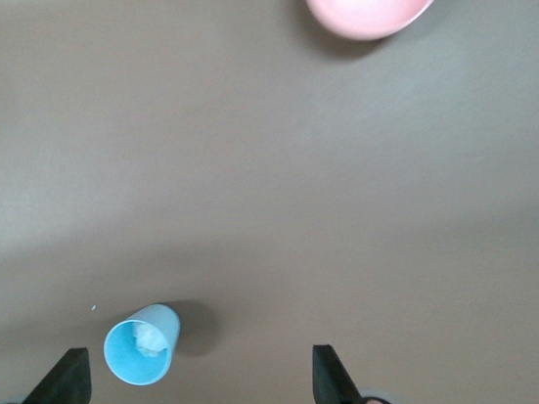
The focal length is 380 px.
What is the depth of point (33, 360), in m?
0.517
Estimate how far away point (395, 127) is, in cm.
42.8
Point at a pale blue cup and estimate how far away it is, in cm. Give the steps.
Pixel: (138, 368)
Edge pixels: (111, 368), (179, 326)
Size in pixels = √((179 − 111)² + (368 − 326)²) = 80 px
True size ≈ 9.0 cm
Distance = focal length × true size / size in pixels = 380 × 9.0 / 80 = 42.8 cm
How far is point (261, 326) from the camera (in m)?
0.477
